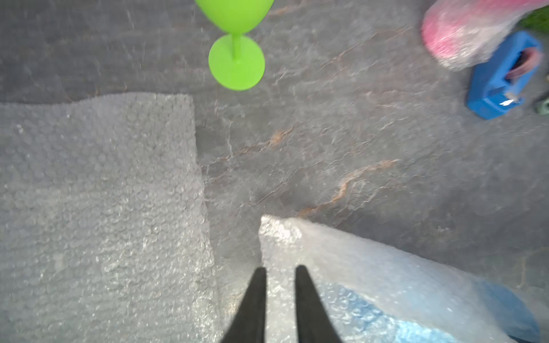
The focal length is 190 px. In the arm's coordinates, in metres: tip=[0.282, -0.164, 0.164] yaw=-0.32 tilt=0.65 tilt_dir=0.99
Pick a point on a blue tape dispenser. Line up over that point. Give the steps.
Blue tape dispenser: at (500, 77)
Spot straight below the gripper: (253, 232)
Error right in the picture: about 0.368 m
Error up in the picture: about 0.206 m
Picture right, in the arm's axes = (cos(yaw), sin(yaw)) = (cos(-0.32), sin(-0.32)) = (0.949, -0.315)
Picture up, in the arm's axes = (-sin(yaw), cos(yaw)) = (0.315, 0.949)
Move = error right * picture right + error up * picture up = 0.368 * (0.949, -0.315) + 0.206 * (0.315, 0.949) = (0.414, 0.080) m
Target = tip + move = (0.282, -0.164) + (0.414, 0.080) = (0.696, -0.084) m
Distance to move = sqrt(0.414^2 + 0.080^2) = 0.422 m
Lined up before moving (within 0.02 m)? 0.422 >= 0.02, so no
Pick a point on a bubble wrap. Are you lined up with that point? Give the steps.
Bubble wrap: at (107, 260)
Spot straight below the gripper: (253, 232)
Error right in the picture: about -0.160 m
Error up in the picture: about -0.023 m
Picture right, in the arm's axes = (cos(yaw), sin(yaw)) = (cos(-0.32), sin(-0.32)) = (0.949, -0.315)
Picture up, in the arm's axes = (-sin(yaw), cos(yaw)) = (0.315, 0.949)
Move = error right * picture right + error up * picture up = -0.160 * (0.949, -0.315) + (-0.023) * (0.315, 0.949) = (-0.159, 0.029) m
Target = tip + move = (0.282, -0.164) + (-0.159, 0.029) = (0.123, -0.135) m
Distance to move = sqrt((-0.159)^2 + 0.029^2) = 0.162 m
Lined up (within 0.02 m)? 0.162 >= 0.02, so no
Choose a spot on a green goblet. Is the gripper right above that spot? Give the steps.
Green goblet: at (235, 57)
Spot straight below the gripper: (253, 232)
Error right in the picture: about -0.027 m
Error up in the picture: about 0.213 m
Picture right, in the arm's axes = (cos(yaw), sin(yaw)) = (cos(-0.32), sin(-0.32)) = (0.949, -0.315)
Picture up, in the arm's axes = (-sin(yaw), cos(yaw)) = (0.315, 0.949)
Move = error right * picture right + error up * picture up = -0.027 * (0.949, -0.315) + 0.213 * (0.315, 0.949) = (0.041, 0.211) m
Target = tip + move = (0.282, -0.164) + (0.041, 0.211) = (0.323, 0.047) m
Distance to move = sqrt(0.041^2 + 0.211^2) = 0.215 m
Lined up (within 0.02 m)? 0.215 >= 0.02, so no
